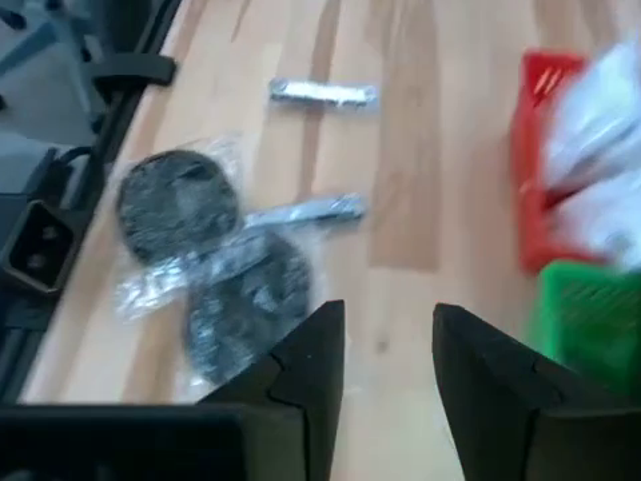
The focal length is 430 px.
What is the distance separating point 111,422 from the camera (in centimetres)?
3.6

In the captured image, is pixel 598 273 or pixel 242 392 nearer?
pixel 242 392

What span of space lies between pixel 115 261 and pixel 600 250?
0.919ft

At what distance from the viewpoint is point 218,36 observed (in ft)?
1.237

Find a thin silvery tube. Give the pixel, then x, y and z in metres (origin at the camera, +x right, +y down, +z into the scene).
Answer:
(301, 211), at (-0.012, -0.019, 0.285)

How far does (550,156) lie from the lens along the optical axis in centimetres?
25.1

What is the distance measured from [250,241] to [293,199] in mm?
53

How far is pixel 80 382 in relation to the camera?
0.811 feet

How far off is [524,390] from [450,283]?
0.218 m

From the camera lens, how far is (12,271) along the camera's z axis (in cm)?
23.3

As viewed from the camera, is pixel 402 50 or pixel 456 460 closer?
pixel 456 460

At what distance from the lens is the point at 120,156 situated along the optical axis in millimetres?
314

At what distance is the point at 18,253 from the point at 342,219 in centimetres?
18.2

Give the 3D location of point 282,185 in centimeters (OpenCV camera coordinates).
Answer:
(-2.6, -3.9, 30.8)

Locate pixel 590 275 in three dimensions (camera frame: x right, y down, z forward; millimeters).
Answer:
(138, 18, 211)

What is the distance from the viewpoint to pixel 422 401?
241mm

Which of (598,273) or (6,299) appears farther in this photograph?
(6,299)

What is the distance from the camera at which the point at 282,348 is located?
0.078 metres
